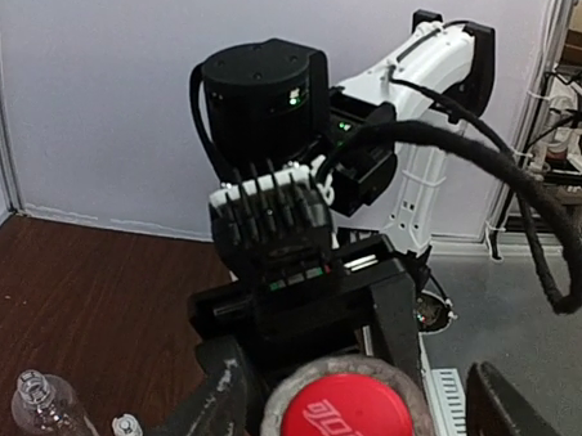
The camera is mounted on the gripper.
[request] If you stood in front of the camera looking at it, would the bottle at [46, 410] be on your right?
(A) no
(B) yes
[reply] (B) yes
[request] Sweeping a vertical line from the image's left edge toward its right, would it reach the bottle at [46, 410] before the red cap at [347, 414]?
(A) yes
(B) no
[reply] (A) yes
